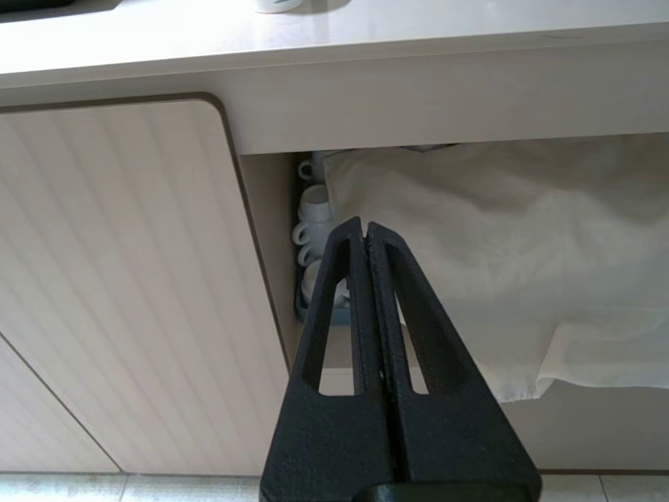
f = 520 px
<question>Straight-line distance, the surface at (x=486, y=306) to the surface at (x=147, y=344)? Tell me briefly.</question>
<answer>Measured in 3D, the distance from the surface at (x=486, y=306) to the surface at (x=147, y=344) is 50.0 centimetres.</answer>
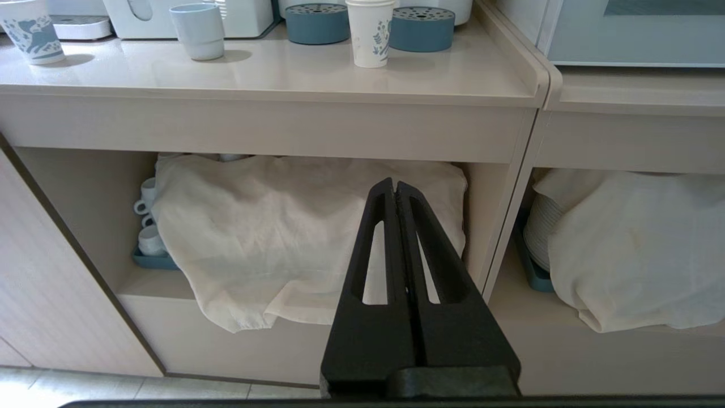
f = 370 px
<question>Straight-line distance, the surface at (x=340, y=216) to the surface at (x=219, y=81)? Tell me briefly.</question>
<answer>Measured in 3D, the distance from the surface at (x=340, y=216) to the surface at (x=219, y=81) is 35.1 centimetres.</answer>
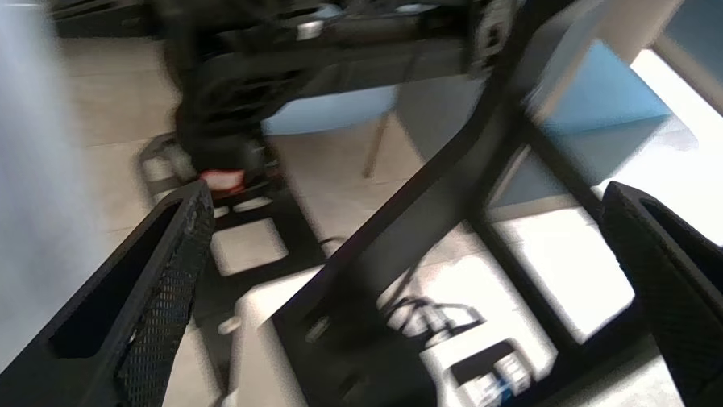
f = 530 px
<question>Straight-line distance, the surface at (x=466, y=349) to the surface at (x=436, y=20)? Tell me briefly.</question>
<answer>Measured in 3D, the distance from the surface at (x=466, y=349) to the surface at (x=436, y=20) is 34.5 centimetres.</answer>
